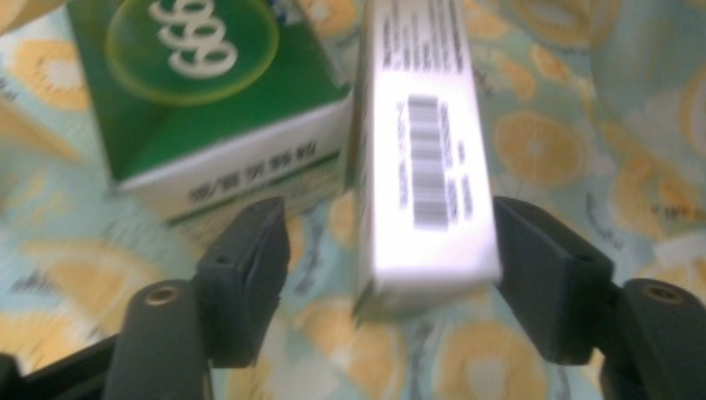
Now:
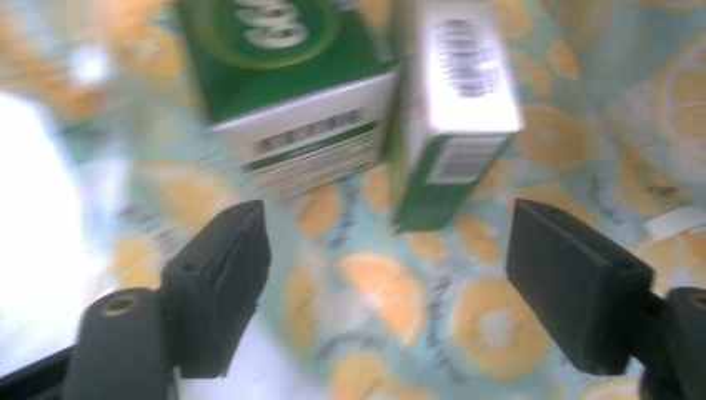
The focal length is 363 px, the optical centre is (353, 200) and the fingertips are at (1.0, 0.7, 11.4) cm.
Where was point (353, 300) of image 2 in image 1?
[323, 362]
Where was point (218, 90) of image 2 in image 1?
[126, 135]
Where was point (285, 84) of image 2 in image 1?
[216, 122]
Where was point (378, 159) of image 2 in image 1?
[345, 186]
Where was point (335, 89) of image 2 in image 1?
[281, 123]
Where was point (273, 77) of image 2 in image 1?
[200, 114]
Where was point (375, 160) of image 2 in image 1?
[342, 188]
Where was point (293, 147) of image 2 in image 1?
[234, 191]
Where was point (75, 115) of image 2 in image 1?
out of view
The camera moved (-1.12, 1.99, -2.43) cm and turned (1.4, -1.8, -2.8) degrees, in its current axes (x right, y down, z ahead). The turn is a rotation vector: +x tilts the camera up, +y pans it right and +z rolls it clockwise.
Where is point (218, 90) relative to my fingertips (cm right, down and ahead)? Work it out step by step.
Match in image 1: (126, 135)
Lens distortion: small
Corrected for the turn = (126, 135) rotated by (-1.4, 1.8, 2.8) degrees = (146, 135)
Shift in x = 146 - 218 = -72 px
Pixels from centre = 146 - 353 = -207 px
Depth = (focal length × move right - pixels from centre × move ahead) / shift = (363 × (-1.12) - (-207) × (-2.43)) / (-72) = (-406.56 - 503.01) / (-72) = -909.57 / (-72) = 12.6 cm
Right of the camera = (x - centre x) × depth / focal length = (218 - 353) × 12.6 / 363 = -4.7 cm
Down from the camera = (y - centre y) × depth / focal length = (90 - 200) × 12.6 / 363 = -3.8 cm
Offset = (right, down, depth) - fingertips = (-4.7, -3.8, 12.6) - (1.0, 0.7, 11.4) = (-5.7, -4.5, 1.2) cm
Would the fingertips close on that exact spot? no
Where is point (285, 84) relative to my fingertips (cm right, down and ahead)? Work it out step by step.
Match in image 1: (216, 122)
Lens distortion: small
Corrected for the turn = (216, 122) rotated by (-1.4, 1.8, 2.8) degrees = (233, 126)
Shift in x = 233 - 285 = -52 px
Pixels from centre = 233 - 353 = -120 px
Depth = (focal length × move right - pixels from centre × move ahead) / shift = (363 × (-1.12) - (-120) × (-2.43)) / (-52) = (-406.56 - 291.6) / (-52) = -698.16 / (-52) = 13.4 cm
Right of the camera = (x - centre x) × depth / focal length = (285 - 353) × 13.4 / 363 = -2.5 cm
Down from the camera = (y - centre y) × depth / focal length = (84 - 200) × 13.4 / 363 = -4.3 cm
Offset = (right, down, depth) - fingertips = (-2.5, -4.3, 13.4) - (1.0, 0.7, 11.4) = (-3.5, -5.0, 2.0) cm
Would the fingertips close on that exact spot? no
